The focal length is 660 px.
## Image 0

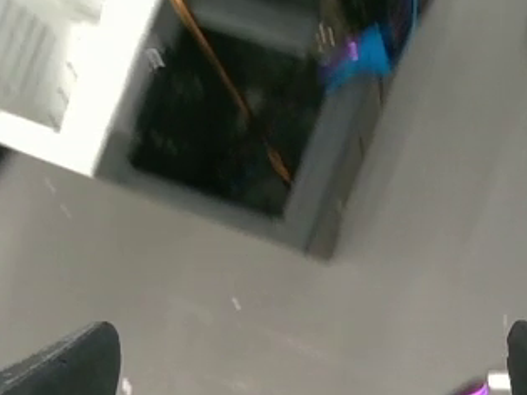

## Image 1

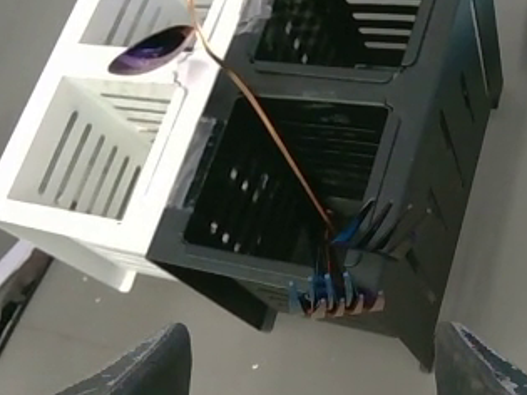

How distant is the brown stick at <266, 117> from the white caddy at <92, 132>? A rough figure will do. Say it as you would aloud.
One hundred sixteen millimetres.
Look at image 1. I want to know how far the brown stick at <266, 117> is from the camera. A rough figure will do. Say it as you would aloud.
Three hundred nineteen millimetres.
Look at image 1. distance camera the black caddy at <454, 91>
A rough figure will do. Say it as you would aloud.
Three hundred one millimetres.
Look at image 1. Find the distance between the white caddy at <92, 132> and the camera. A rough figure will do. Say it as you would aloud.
Three hundred eighty-three millimetres.
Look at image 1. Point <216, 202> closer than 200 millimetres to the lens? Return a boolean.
False
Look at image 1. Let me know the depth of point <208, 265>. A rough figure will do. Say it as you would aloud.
Two hundred seventy-three millimetres.
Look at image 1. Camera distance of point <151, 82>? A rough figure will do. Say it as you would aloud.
Three hundred thirty-seven millimetres.
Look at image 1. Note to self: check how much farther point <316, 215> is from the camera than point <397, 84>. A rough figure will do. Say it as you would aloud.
One hundred fourteen millimetres.
